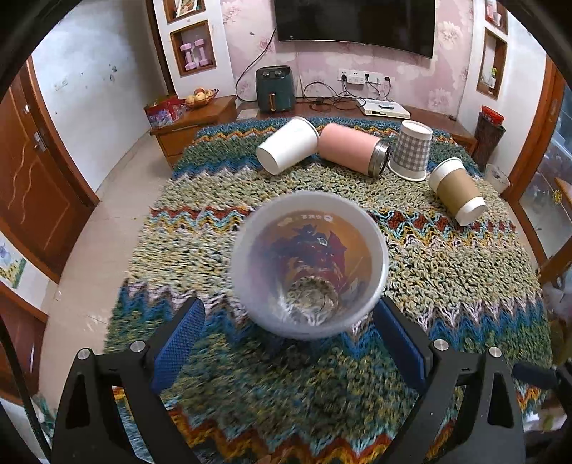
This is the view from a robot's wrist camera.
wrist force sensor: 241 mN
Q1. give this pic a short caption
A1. gripper holding a cup above a patterned cloth

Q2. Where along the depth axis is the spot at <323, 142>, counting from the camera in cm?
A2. 31.6

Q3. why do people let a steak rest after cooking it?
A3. resting helps the meat hold on to its juices when you cut it.

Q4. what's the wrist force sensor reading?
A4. 241 mN

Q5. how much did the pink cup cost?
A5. can't tell from a photo

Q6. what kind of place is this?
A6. it looks like a room in a home, with a tv on the wall and a wooden door off to the side.

